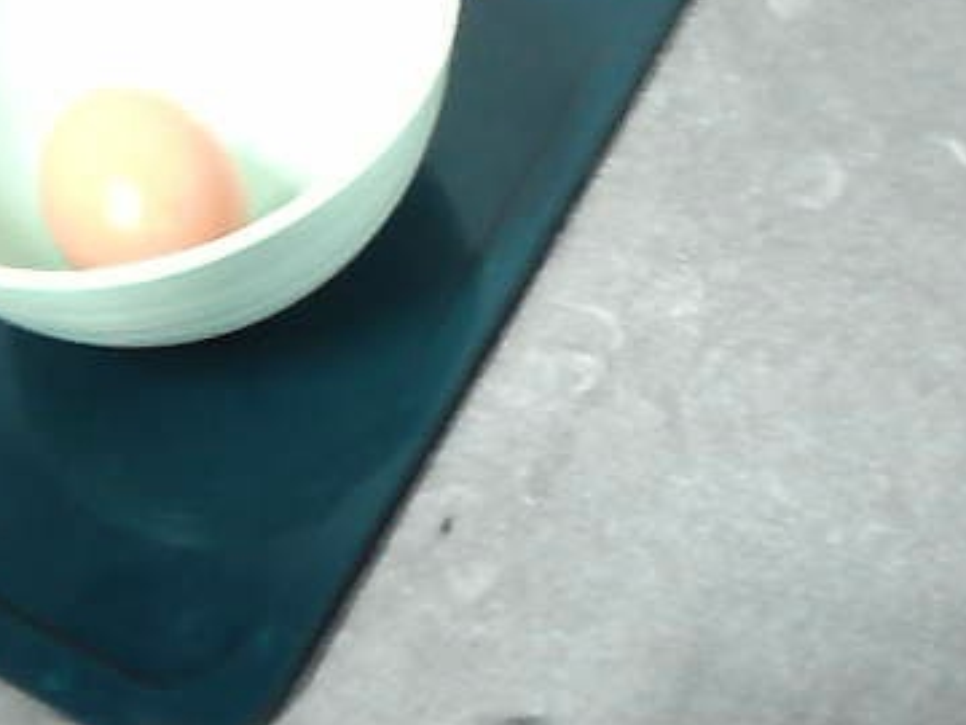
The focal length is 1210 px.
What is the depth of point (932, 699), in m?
0.22
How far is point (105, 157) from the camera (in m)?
0.27
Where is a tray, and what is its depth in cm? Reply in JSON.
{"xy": [135, 530], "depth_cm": 25.9}
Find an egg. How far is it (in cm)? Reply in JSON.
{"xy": [135, 178], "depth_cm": 26.5}
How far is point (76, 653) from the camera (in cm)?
24.5
